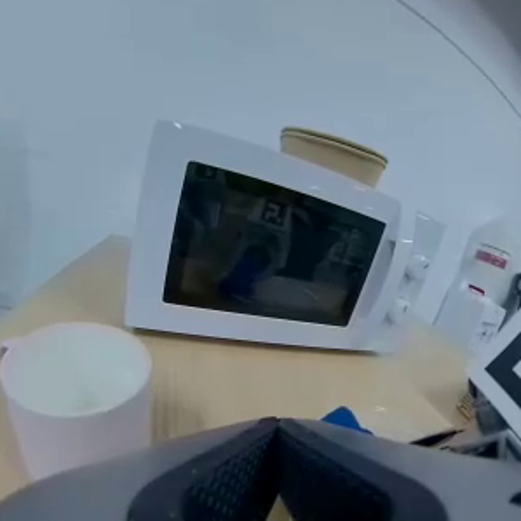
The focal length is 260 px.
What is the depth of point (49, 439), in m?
0.089
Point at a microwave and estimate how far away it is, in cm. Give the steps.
Pixel: (258, 244)
Opposite edges: (266, 341), (296, 159)
Span in pixels = sqrt((296 - 266)**2 + (341 - 159)**2) = 184 px
Actual span ~ 24.0 cm
Depth = focal length * actual span / span in pixels = 260 * 24.0 / 184 = 33.9 cm
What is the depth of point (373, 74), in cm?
93.1
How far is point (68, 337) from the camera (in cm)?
13.6
